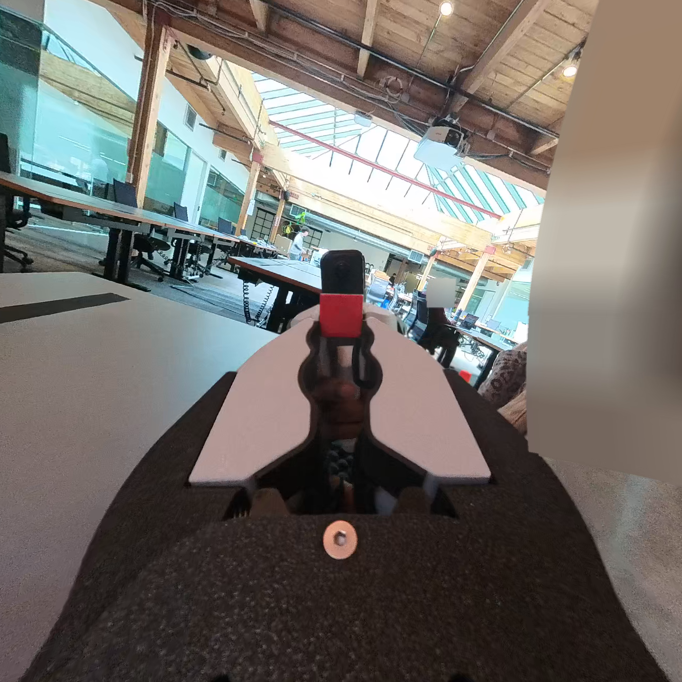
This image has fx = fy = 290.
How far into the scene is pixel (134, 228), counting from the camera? 2.5 meters
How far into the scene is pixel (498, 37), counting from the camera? 2.6 meters
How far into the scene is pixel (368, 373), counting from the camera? 0.1 meters
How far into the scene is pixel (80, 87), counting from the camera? 4.0 meters
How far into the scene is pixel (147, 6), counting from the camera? 3.3 meters
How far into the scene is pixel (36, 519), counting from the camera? 0.2 meters
